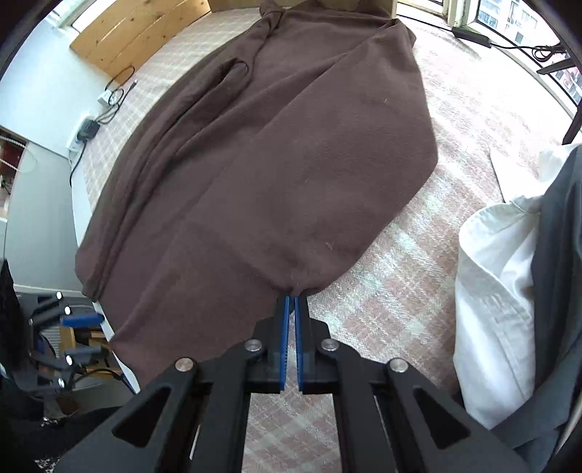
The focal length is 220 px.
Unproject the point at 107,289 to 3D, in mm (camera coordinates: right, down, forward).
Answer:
(-254, 66, 226)

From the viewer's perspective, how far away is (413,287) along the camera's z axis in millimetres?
151

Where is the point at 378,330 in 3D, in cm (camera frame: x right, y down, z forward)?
(6.5, 6.7, 15.2)

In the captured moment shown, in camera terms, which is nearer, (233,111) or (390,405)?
(390,405)

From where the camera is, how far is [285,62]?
207mm

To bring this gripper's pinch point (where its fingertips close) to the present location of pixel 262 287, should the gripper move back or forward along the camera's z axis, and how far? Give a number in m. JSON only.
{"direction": "forward", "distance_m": 0.043}

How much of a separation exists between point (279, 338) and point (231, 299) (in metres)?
0.10

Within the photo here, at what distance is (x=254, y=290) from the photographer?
17.5 centimetres

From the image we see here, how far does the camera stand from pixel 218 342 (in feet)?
0.58

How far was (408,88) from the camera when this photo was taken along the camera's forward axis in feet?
0.55

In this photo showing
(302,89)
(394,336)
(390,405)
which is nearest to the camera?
(390,405)

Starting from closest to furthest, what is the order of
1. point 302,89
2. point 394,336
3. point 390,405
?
point 390,405
point 394,336
point 302,89

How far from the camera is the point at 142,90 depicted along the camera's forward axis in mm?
356

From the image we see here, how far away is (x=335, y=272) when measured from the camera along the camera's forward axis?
0.16 m

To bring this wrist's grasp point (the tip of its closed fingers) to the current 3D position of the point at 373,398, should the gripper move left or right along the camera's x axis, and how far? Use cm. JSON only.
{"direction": "right", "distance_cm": 2.3}

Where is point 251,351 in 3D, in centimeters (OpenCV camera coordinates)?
(-1.6, 4.2, 7.8)

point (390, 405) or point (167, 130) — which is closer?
point (390, 405)

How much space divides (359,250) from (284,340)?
101 mm

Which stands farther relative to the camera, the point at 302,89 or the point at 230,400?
the point at 302,89

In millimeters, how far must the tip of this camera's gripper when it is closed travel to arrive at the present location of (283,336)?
41

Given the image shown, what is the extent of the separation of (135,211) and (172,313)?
5.31 inches

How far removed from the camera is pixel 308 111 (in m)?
0.18

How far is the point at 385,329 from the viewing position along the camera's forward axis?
15.1 centimetres

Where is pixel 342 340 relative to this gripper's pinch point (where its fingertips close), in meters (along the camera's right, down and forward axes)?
(0.037, 0.039, 0.029)

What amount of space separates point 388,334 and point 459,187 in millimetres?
137

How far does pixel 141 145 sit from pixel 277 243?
0.733 feet

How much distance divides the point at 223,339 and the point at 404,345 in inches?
5.91
